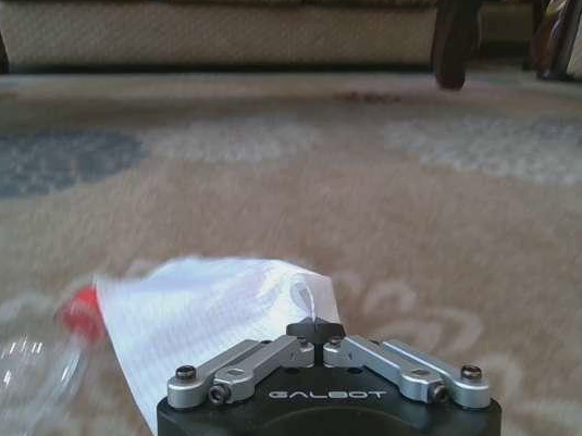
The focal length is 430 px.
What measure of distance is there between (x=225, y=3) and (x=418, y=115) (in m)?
0.977

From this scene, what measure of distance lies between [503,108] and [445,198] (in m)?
0.716

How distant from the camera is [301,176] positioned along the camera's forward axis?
0.589 m

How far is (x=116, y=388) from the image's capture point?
0.242 m

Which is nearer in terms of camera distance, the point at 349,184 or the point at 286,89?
the point at 349,184

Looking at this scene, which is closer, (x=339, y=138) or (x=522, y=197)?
(x=522, y=197)

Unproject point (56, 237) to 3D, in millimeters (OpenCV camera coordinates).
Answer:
(-233, 20, 421)

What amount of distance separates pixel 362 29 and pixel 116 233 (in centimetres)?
154.7

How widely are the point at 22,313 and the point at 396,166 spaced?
0.501m

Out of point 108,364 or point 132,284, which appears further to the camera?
point 132,284

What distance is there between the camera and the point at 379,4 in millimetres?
1664

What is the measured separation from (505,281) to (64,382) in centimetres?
33.3

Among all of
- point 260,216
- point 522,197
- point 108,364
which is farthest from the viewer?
point 522,197

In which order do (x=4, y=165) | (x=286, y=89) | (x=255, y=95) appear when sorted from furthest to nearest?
1. (x=286, y=89)
2. (x=255, y=95)
3. (x=4, y=165)

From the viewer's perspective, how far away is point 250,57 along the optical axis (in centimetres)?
169.1

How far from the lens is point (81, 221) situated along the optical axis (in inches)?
17.96

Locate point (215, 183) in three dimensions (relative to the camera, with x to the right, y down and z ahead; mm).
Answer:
(-98, -45, 563)

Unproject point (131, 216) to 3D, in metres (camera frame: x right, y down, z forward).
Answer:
(-0.175, -0.001, 0.466)

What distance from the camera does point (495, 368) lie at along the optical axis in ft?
0.862

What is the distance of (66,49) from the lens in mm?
1580

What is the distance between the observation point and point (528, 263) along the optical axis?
380 millimetres

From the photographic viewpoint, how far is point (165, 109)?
1044mm

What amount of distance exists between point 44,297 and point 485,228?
0.414 metres
